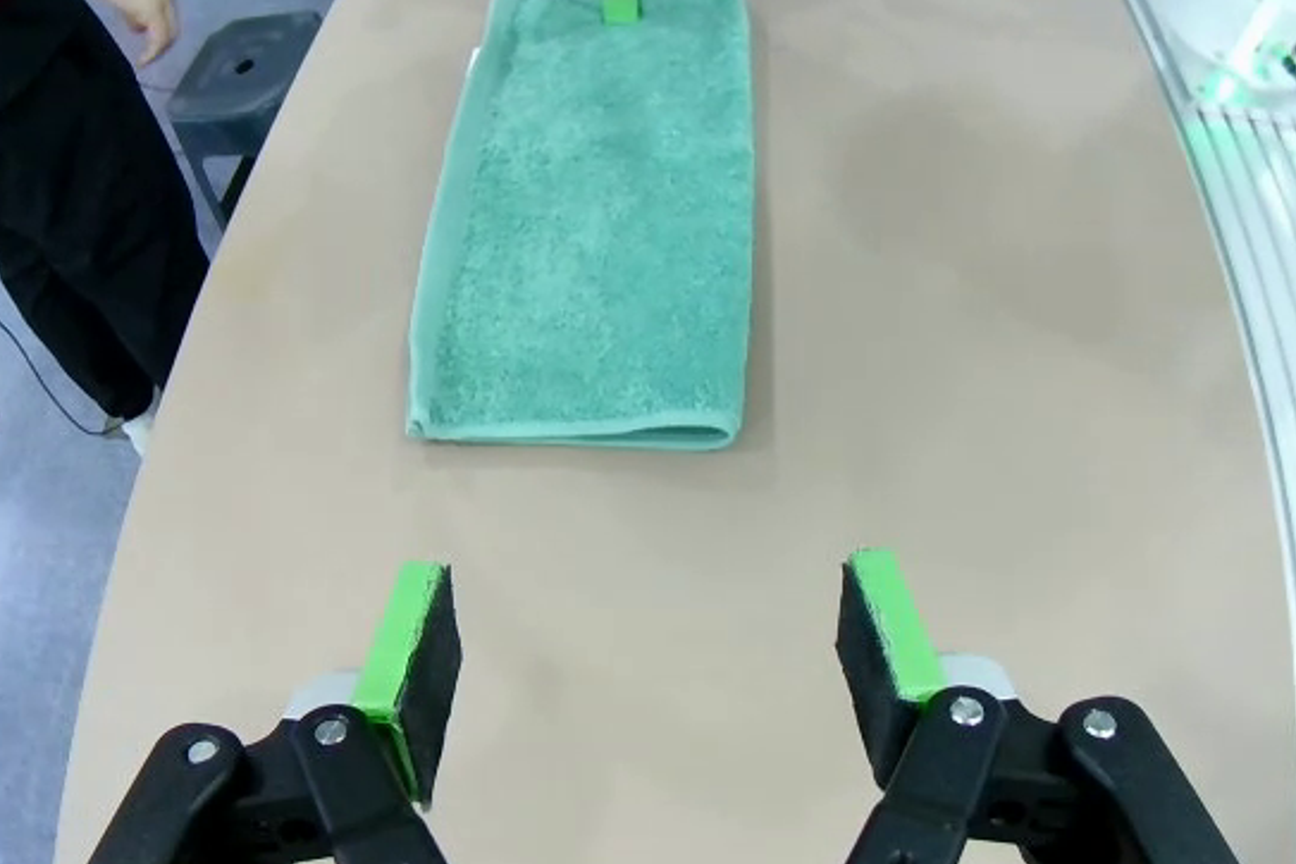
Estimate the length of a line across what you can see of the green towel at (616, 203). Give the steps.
Actual size ≈ 17.2 cm
Opposite edges: (437, 197), (752, 209)
Size in the image = √((752 − 437)² + (209 − 197)²) = 315 px
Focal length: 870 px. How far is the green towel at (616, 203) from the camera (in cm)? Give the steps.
Distance from the camera = focal length × actual size / size in the image = 870 × 17.2 / 315 = 47.5 cm
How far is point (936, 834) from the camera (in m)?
0.08
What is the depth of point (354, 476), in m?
0.41
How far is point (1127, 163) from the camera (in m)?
0.46
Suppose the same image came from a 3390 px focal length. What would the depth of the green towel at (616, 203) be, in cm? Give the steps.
Distance from the camera = focal length × actual size / size in the image = 3390 × 17.2 / 315 = 185.1 cm
